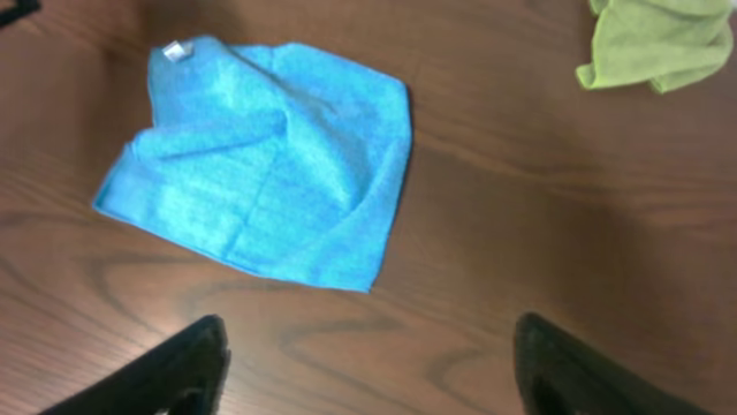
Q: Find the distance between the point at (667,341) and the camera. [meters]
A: The point at (667,341) sits about 0.356 meters away.
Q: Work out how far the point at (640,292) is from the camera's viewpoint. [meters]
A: Looks like 0.370 meters.
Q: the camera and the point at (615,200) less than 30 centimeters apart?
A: no
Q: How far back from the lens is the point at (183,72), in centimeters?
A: Depth: 41.5 centimeters.
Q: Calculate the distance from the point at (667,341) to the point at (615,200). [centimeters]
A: Looks like 14.5 centimeters.
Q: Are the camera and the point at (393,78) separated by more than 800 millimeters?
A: no
